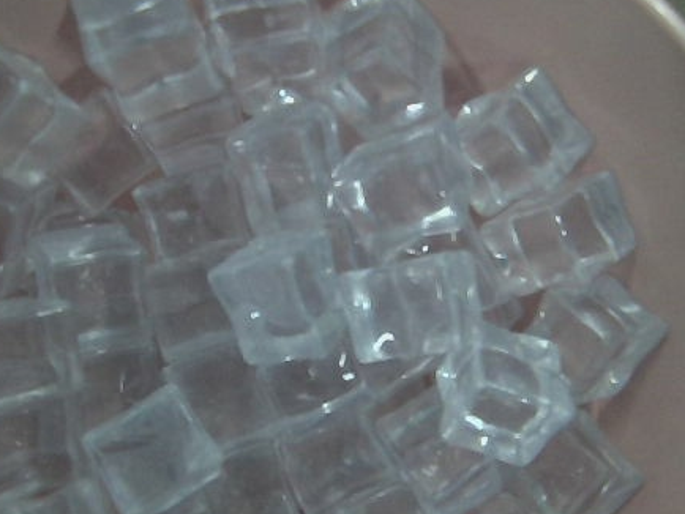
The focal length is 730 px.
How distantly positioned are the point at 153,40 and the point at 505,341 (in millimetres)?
100

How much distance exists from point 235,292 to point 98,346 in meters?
0.03

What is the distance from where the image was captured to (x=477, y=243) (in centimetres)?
16.8

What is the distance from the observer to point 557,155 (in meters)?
0.17

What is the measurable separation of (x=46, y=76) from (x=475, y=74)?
93mm

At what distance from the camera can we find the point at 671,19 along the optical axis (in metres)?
0.14

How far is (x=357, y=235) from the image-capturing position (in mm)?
163

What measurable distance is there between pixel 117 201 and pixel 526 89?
0.09 meters

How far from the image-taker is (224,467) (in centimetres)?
16.7

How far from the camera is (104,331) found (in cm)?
15.9

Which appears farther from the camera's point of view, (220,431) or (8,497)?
(220,431)

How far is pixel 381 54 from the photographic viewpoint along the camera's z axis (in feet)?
0.52

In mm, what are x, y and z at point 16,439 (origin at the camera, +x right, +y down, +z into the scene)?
(-68, 38, 148)

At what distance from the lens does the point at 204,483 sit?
159 millimetres

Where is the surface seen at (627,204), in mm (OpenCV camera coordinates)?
(63, -11, 170)

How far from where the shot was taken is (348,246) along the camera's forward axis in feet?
0.54

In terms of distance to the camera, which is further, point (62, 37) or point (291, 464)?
point (291, 464)

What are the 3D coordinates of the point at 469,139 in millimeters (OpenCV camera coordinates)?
(28, -26, 166)

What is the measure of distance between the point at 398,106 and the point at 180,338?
2.78 inches
